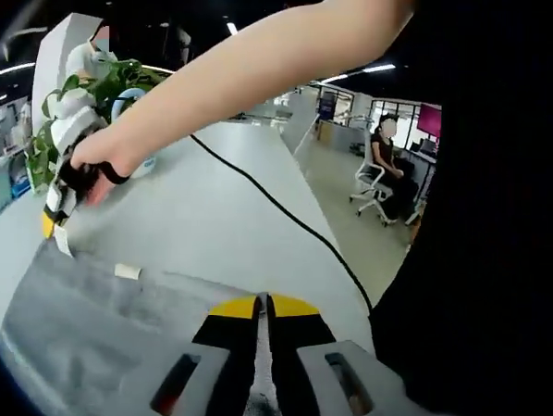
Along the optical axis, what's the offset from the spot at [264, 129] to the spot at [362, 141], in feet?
11.8 feet
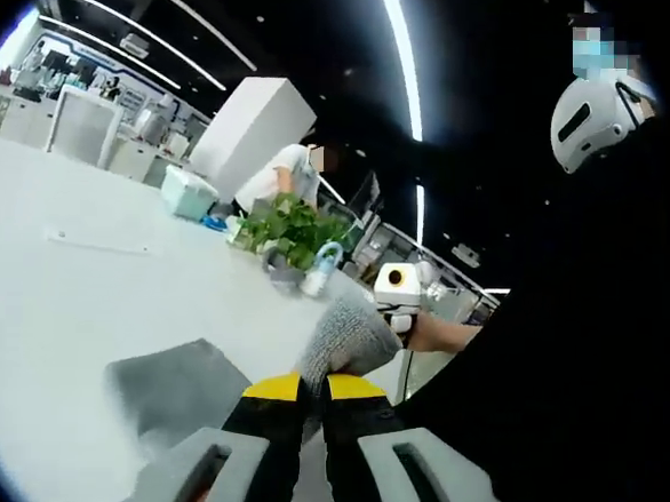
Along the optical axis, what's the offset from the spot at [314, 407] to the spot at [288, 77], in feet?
9.4 feet
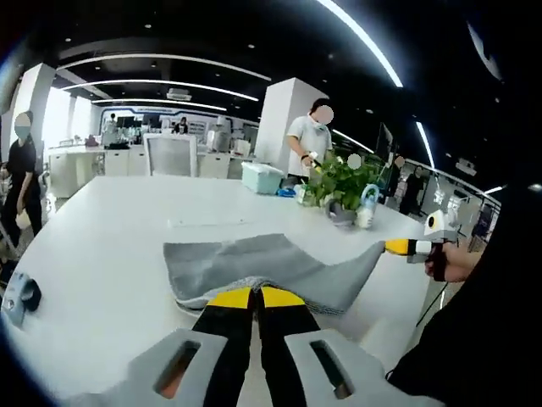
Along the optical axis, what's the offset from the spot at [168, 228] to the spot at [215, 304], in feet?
-1.2 feet
